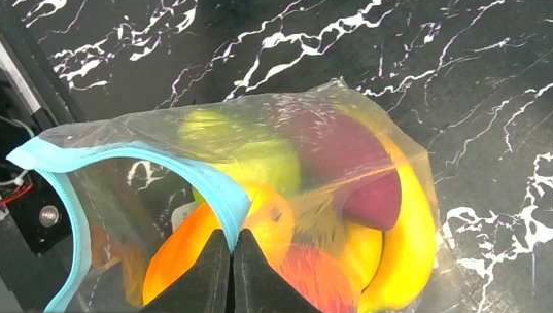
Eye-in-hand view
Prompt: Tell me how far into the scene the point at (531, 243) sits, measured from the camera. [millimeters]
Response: 343 mm

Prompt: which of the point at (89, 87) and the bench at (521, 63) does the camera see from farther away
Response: the point at (89, 87)

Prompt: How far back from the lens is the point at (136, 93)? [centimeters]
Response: 42.0 cm

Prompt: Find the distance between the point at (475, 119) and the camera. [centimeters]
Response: 36.8 cm

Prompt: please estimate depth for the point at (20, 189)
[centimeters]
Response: 40.5 cm

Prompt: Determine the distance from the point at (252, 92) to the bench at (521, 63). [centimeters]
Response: 21.7 cm

